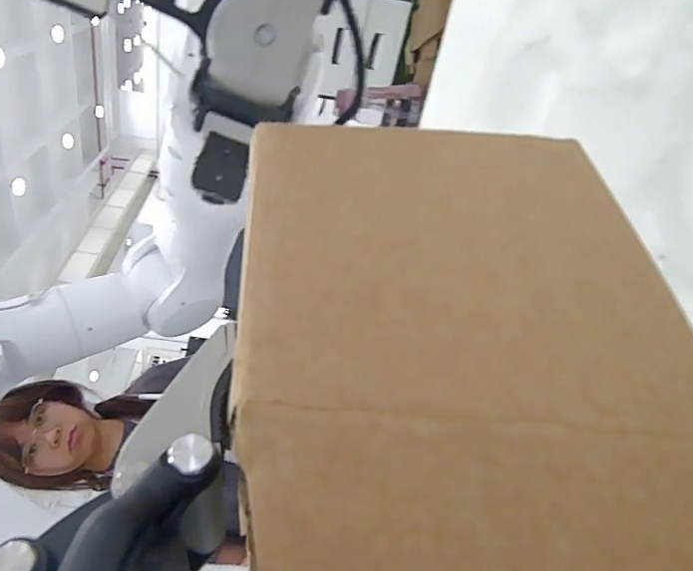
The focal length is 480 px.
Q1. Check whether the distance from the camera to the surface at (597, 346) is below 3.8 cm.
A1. nope

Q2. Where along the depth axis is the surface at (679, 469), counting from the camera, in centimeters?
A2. 7.4 cm

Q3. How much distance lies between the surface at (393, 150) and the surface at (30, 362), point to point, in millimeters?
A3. 480 mm

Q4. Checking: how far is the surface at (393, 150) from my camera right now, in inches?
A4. 4.6 in

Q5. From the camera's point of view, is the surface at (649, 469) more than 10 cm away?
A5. nope

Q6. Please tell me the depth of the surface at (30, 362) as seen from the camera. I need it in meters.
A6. 0.439 m

